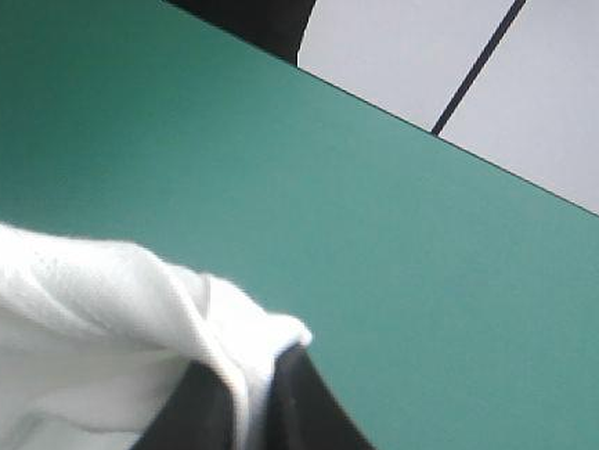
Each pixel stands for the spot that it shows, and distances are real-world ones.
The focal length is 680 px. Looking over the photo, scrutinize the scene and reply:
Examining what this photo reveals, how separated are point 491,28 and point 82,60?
1.53 m

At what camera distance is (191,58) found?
480 mm

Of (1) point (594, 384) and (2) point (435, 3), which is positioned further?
(2) point (435, 3)

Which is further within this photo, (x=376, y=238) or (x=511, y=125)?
(x=511, y=125)

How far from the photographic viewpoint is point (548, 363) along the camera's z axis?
1.544 ft

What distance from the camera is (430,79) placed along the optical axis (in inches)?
64.56

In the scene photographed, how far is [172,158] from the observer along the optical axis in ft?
1.45

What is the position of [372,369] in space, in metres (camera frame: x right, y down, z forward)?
(0.044, 0.088, 0.425)

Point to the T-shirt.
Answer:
[11,327]

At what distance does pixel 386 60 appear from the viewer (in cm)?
161.9

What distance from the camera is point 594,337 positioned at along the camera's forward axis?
0.49m

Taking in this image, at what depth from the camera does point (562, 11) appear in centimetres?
189.6

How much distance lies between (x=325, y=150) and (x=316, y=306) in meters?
0.12

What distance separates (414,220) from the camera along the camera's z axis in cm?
48.4

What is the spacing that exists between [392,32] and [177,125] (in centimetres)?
130.6

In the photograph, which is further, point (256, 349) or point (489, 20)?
point (489, 20)

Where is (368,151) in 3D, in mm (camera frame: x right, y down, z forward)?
(50, -53, 497)

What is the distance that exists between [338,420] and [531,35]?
6.209 ft
